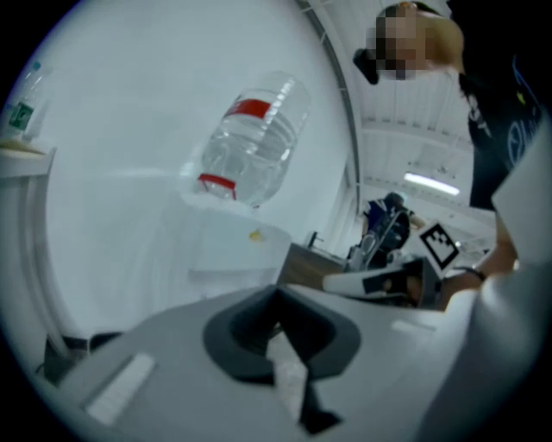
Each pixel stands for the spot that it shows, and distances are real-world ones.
How far is point x=363, y=190 to point x=174, y=301?
=> About 414.7 cm.
Judging from the image, how far is point x=325, y=211 from point x=252, y=267?
=> About 155.5 cm.
What's the z-distance of point x=308, y=272 from the camera?
=> About 99.4 cm.
